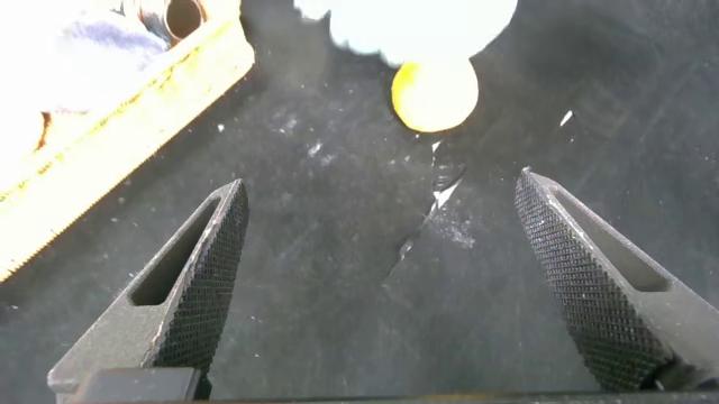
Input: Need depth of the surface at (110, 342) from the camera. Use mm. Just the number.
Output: 65
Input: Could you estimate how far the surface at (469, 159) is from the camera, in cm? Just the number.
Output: 32.0
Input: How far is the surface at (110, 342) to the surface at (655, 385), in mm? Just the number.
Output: 101
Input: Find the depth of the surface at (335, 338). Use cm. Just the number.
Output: 26.2
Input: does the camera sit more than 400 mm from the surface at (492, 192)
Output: no
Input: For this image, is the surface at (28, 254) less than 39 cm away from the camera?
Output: yes
